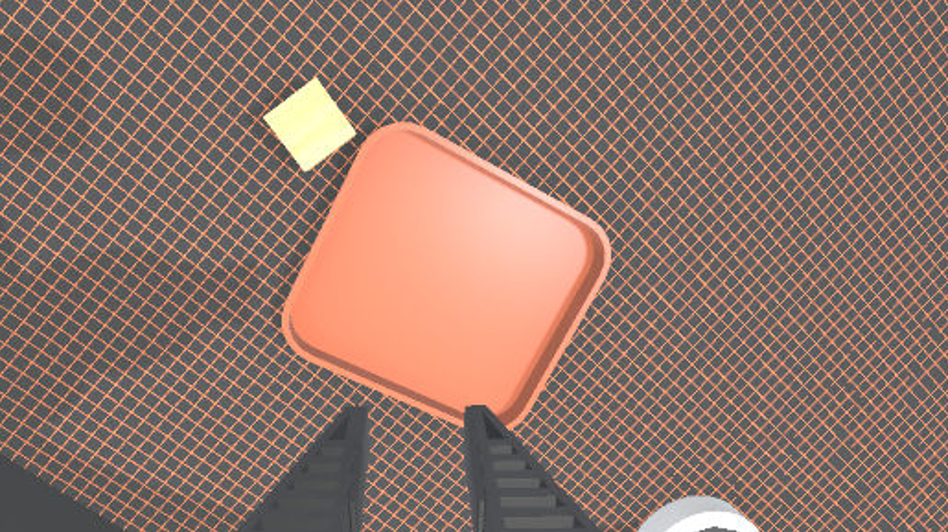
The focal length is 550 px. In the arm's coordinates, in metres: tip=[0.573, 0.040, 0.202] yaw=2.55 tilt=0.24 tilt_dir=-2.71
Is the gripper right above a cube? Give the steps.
Cube: at (310, 126)
Where the gripper would land: (374, 282)
Offset right in the picture: about -0.031 m
Offset up in the picture: about 0.083 m
Picture right, in the arm's axes = (cos(yaw), sin(yaw)) = (cos(2.55), sin(2.55)) = (-0.830, 0.558)
Picture up, in the arm's axes = (-sin(yaw), cos(yaw)) = (-0.558, -0.830)
Move = offset right * picture right + offset up * picture up = -0.031 * (-0.830, 0.558) + 0.083 * (-0.558, -0.830) = (-0.021, -0.086) m
New position = tip + move = (0.573, 0.040) + (-0.021, -0.086) = (0.552, -0.046) m
Length of the move = sqrt((-0.021)^2 + (-0.086)^2) = 0.089 m
Lined up (within 0.02 m)? 0.089 >= 0.02, so no
